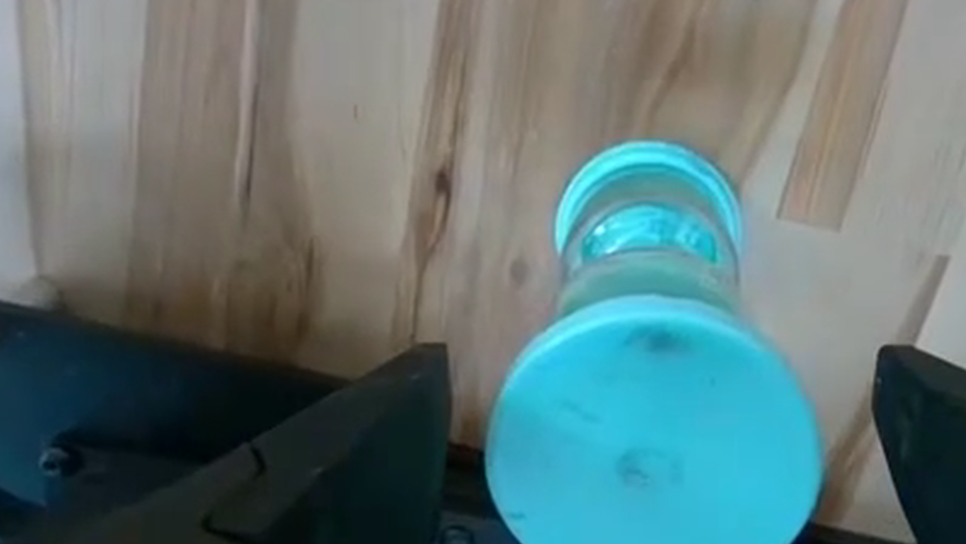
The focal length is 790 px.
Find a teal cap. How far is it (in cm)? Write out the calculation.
Pixel: (651, 445)
Opposite edges: (486, 446), (821, 446)
Span in the image = 821 − 486 = 335 px
Actual span ≈ 4.2 cm
Distance from the camera = focal length × actual span / span in the image = 790 × 4.2 / 335 = 9.9 cm
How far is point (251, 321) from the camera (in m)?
0.210
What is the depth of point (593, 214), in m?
0.159
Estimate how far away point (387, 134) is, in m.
0.189
